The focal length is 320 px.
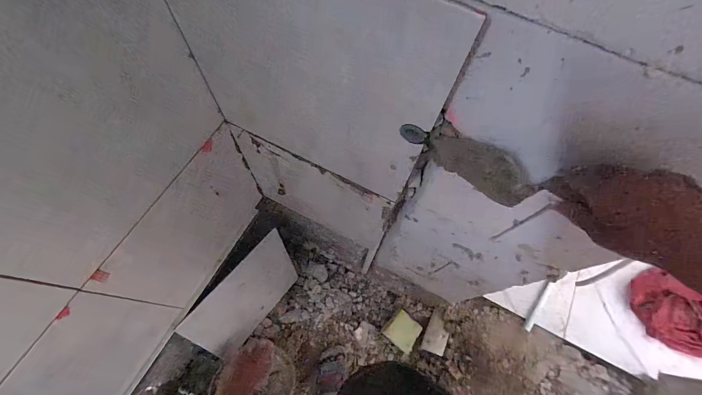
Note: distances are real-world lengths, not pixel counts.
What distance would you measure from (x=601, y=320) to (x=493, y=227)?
1.08 metres

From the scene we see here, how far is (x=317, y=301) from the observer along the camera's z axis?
1339 millimetres

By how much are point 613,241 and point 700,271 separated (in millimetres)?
59

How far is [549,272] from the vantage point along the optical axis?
60.6 centimetres

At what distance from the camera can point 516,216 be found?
503 millimetres

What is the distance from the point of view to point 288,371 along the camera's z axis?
1.11 meters

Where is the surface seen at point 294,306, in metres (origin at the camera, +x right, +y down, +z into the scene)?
(-0.238, 0.460, 1.340)

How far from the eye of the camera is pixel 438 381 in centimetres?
125.5

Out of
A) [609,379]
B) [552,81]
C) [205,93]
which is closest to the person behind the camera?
[552,81]

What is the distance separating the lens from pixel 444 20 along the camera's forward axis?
0.28 metres

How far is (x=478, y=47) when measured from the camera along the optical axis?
301mm

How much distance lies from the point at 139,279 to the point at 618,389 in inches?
63.11

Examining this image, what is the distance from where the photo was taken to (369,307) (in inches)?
55.14

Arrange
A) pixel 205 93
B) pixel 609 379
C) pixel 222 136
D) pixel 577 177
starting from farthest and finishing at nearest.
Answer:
1. pixel 609 379
2. pixel 222 136
3. pixel 205 93
4. pixel 577 177

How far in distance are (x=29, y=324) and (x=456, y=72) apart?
679 millimetres

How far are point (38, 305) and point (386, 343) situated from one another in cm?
114.3

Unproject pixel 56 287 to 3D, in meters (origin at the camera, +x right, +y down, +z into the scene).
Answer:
(-0.449, 0.137, 0.486)

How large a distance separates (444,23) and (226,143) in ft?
1.93

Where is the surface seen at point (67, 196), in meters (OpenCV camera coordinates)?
(-0.383, -0.002, 0.430)

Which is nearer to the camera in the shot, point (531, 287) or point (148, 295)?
point (148, 295)

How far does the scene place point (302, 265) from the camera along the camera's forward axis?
1.42m

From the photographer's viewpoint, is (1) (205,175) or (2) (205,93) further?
(1) (205,175)

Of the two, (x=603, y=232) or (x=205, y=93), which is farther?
(x=205, y=93)
